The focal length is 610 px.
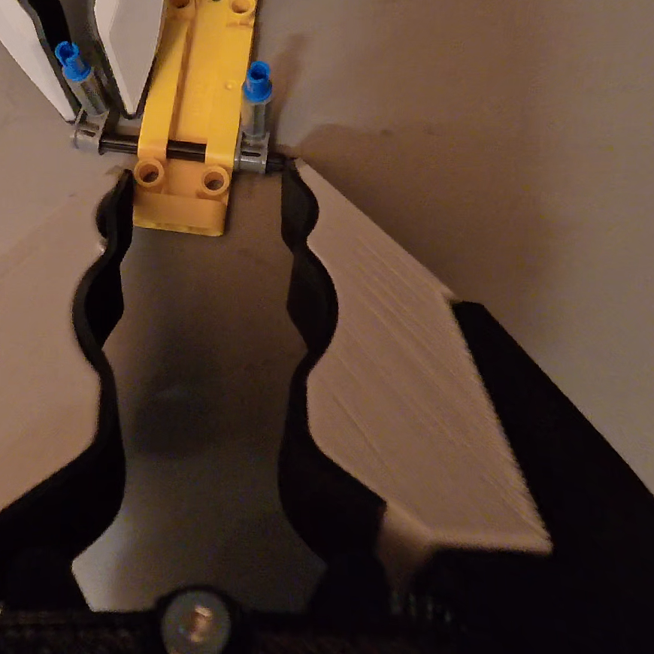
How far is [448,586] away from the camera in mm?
67

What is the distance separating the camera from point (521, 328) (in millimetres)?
154

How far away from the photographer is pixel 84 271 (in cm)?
9.4

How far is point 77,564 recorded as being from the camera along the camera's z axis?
0.136 metres

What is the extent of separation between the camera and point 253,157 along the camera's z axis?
143 millimetres

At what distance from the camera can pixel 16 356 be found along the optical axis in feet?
0.259

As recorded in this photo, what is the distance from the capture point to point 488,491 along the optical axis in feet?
0.248

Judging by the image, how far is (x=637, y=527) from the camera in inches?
2.97
